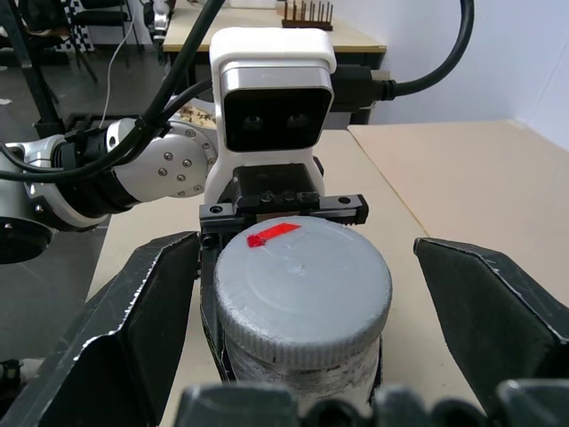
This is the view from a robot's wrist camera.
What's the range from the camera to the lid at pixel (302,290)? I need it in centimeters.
8.4 centimeters.

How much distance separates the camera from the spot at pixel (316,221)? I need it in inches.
4.2 inches.

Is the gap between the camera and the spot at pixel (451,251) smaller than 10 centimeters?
Yes.

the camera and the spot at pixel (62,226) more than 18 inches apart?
No.

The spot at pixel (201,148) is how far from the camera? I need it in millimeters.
234 millimeters.

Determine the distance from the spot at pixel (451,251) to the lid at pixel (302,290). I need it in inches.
1.5 inches.

